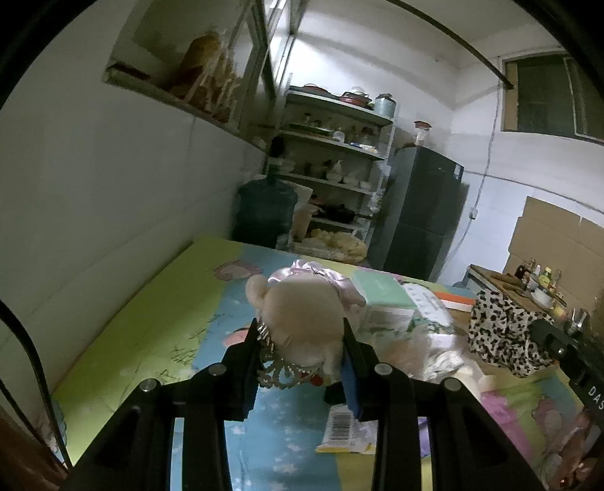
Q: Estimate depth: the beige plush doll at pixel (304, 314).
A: 97 millimetres
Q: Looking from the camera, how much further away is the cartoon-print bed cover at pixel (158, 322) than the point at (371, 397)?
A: 163 millimetres
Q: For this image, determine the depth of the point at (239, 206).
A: 1049 millimetres
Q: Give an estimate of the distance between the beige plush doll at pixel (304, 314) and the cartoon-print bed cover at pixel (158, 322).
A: 219 millimetres
